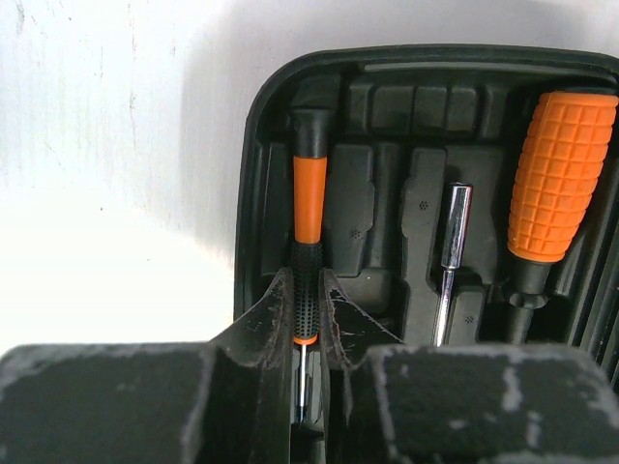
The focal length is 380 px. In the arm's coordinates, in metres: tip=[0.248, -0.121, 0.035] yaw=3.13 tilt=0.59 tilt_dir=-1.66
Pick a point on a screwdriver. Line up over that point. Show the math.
Screwdriver: pixel (309, 199)
Spot straight below the gripper: (306, 279)
Offset right in the picture ~ 0.002 m
Offset up in the picture ~ 0.034 m
Picture right, in the arm's axes = (cos(yaw), sin(yaw)) = (cos(3.13), sin(3.13)) = (-1.000, 0.012)
Picture up, in the arm's axes = (-sin(yaw), cos(yaw)) = (-0.012, -1.000)
Move = offset right * picture right + offset up * picture up = 0.002 * (-1.000, 0.012) + 0.034 * (-0.012, -1.000) = (-0.002, -0.034) m
Target = tip + move = (0.248, -0.121) + (-0.002, -0.034) = (0.246, -0.155) m
Distance to move = sqrt((-0.002)**2 + (-0.034)**2) = 0.034 m
Lined up before the move (within 0.02 m)? 0.034 >= 0.02, so no
